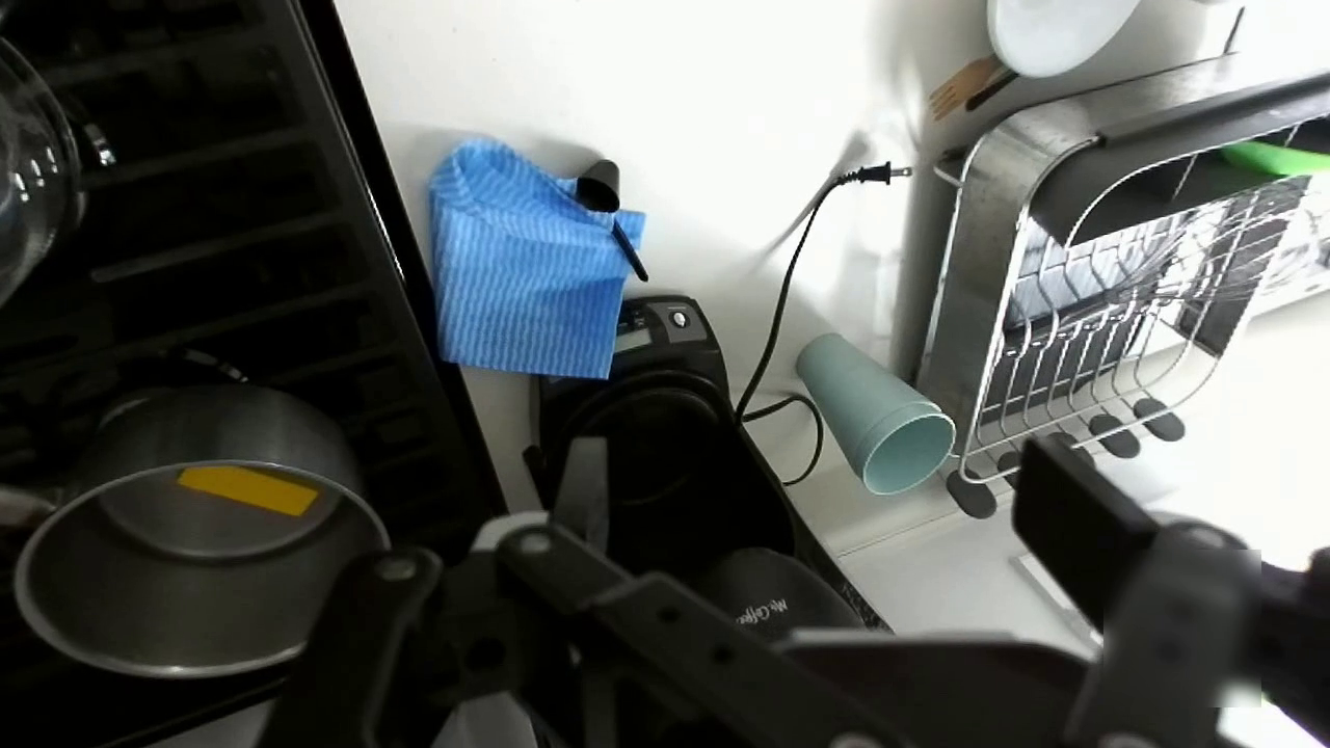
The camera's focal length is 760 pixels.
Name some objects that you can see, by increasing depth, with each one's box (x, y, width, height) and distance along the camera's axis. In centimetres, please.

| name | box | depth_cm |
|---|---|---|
| black stove | [0, 0, 503, 746] | 44.2 |
| yellow rectangular block | [177, 465, 142, 51] | 54.1 |
| blue striped cloth | [429, 139, 216, 239] | 55.2 |
| metal pot | [0, 384, 389, 294] | 55.3 |
| green utensil | [1221, 141, 109, 36] | 57.2 |
| wooden fork | [929, 54, 80, 68] | 61.0 |
| black coffee maker | [526, 296, 359, 342] | 65.8 |
| light blue cup | [796, 333, 159, 163] | 66.4 |
| metal dish rack | [917, 55, 413, 461] | 73.7 |

